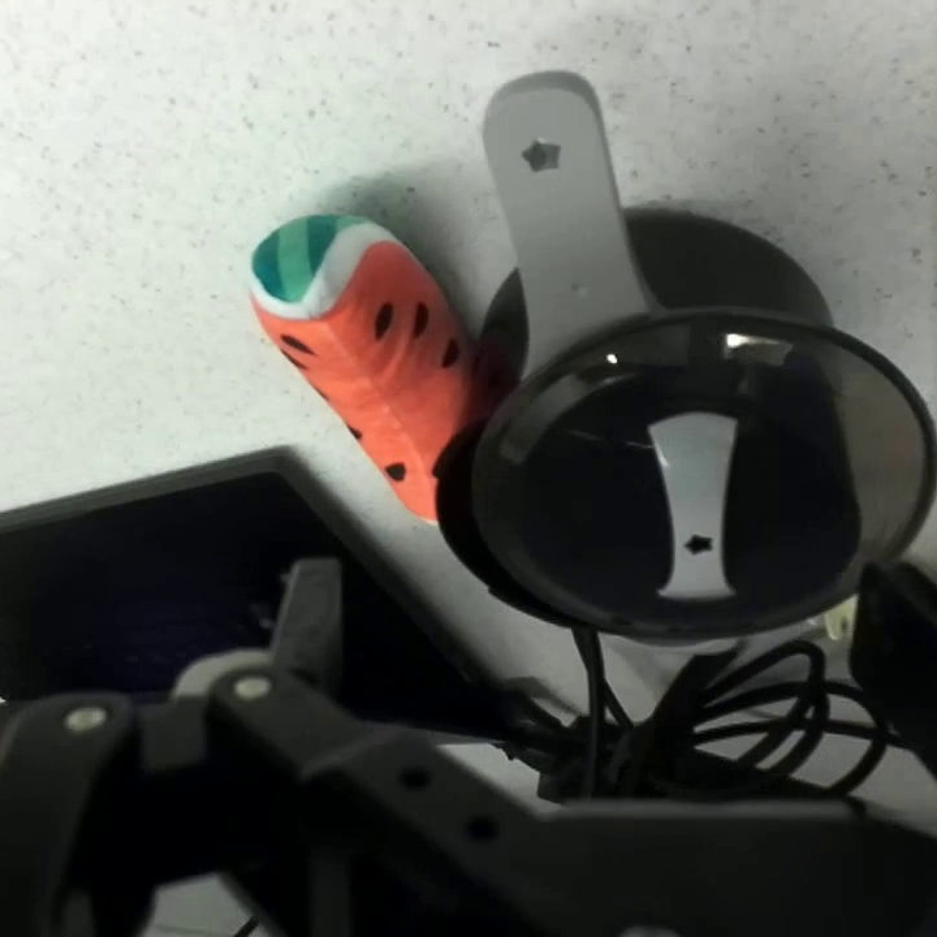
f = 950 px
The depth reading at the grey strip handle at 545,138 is 19cm.
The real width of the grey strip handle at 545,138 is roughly 2cm.
